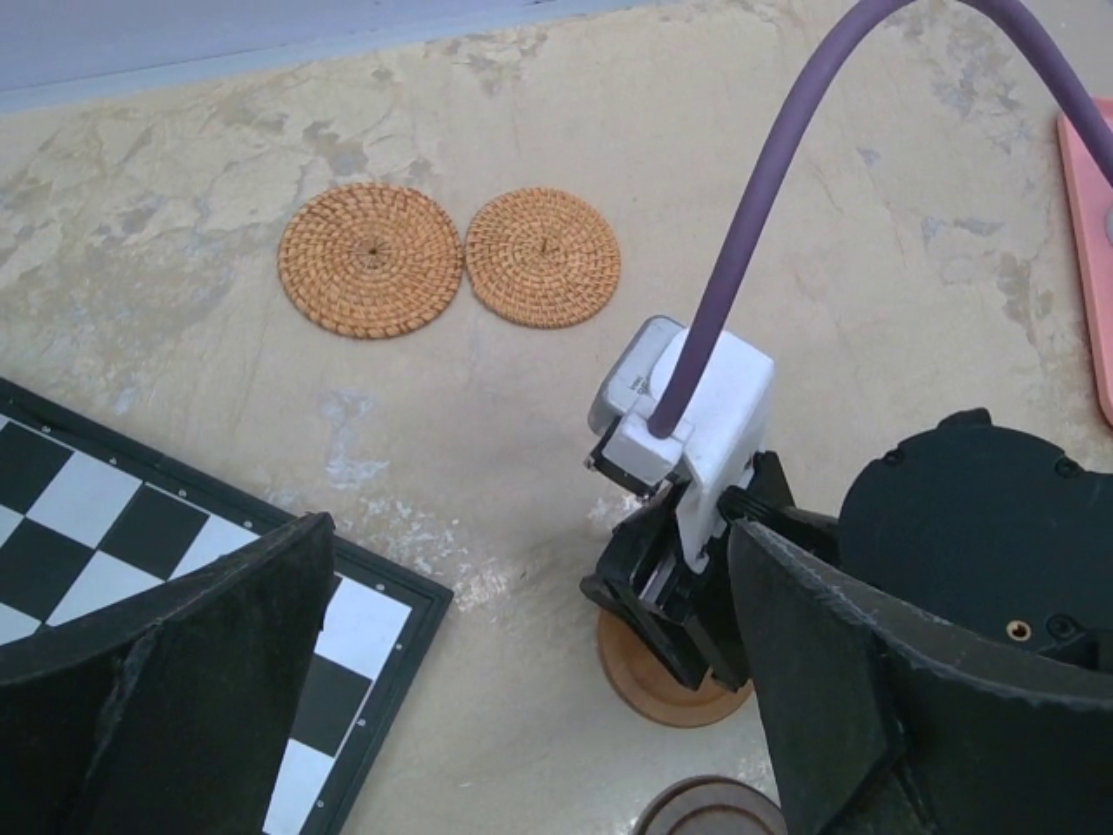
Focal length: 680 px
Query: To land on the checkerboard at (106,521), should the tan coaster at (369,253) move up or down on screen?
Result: down
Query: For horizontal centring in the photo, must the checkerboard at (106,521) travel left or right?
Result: right
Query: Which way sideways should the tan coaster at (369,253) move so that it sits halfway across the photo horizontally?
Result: right
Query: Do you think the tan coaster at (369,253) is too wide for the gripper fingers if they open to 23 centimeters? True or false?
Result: False
